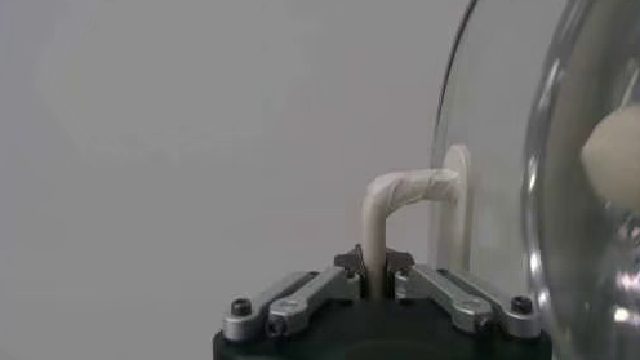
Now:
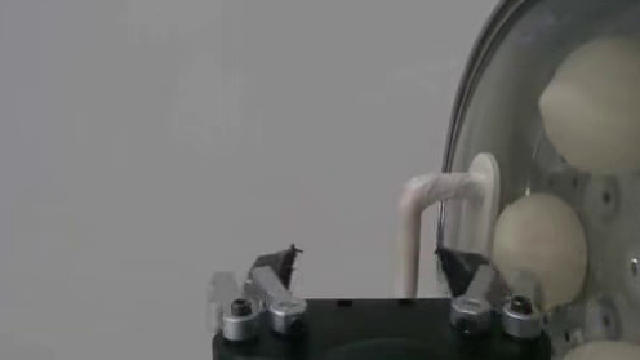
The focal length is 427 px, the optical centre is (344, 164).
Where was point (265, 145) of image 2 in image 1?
[342, 80]
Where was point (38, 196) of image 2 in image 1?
[130, 105]
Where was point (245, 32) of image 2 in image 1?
out of view
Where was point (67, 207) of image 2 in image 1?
[155, 117]
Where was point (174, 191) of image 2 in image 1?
[254, 114]
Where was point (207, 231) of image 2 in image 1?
[280, 155]
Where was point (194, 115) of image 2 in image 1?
[279, 45]
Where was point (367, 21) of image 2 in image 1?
out of view
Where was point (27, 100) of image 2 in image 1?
[129, 15]
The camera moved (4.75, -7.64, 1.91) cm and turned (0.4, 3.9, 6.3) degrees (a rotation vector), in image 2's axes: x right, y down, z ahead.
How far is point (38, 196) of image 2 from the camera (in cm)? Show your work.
Same point in image 1: (130, 105)
Lens distortion: small
With the camera's turn undone = (130, 105) rotated by (-0.4, -3.9, -6.3) degrees = (87, 132)
Parallax in y = 132 − 196 = -64 px
Pixels from centre = 132 − 164 = -32 px
Depth = (focal length × move down − pixels from centre × move ahead) / parallax = (427 × (-7.64) − (-32) × 1.91) / (-64) = (-3262.28 − (-61.12)) / (-64) = -3201.16 / (-64) = 50.0 cm
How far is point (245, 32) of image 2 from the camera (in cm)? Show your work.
Same point in image 1: out of view, so can't triangulate
Depth by eye ≈ 54.3 cm
